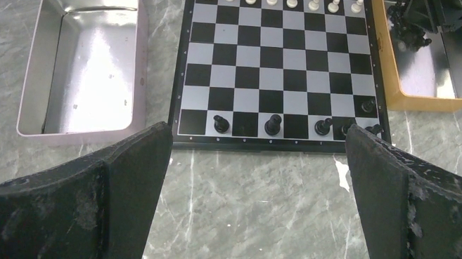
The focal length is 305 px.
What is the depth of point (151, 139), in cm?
12.4
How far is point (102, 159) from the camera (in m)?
0.095
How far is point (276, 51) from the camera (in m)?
0.417
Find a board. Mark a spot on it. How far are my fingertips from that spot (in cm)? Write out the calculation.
Where the fingertips would meet: pixel (257, 128), depth: about 14.9 cm
Board: pixel (271, 62), depth: about 41.0 cm
Ahead = object depth - fingertip depth = 41.0 - 14.9 = 26.1 cm
Right of the fingertips: about 0.8 cm
Down from the fingertips: about -5.7 cm
Total distance = sqrt(ahead^2 + right^2 + down^2) = sqrt(26.1^2 + 0.8^2 + (-5.7)^2) = 26.7 cm
